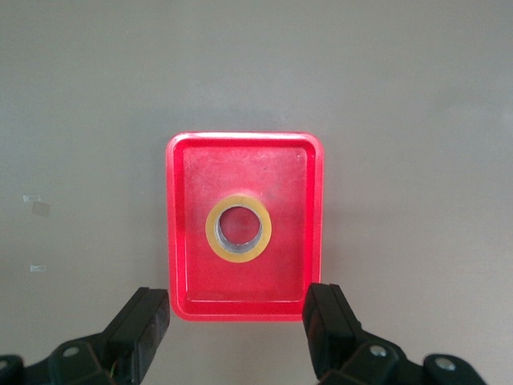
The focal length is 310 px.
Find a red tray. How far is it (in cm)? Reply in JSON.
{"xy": [244, 190], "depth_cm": 55.4}
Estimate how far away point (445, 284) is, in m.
0.573
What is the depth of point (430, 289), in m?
0.575
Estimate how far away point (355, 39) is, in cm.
52.4
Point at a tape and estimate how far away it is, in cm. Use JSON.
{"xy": [237, 253], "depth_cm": 52.0}
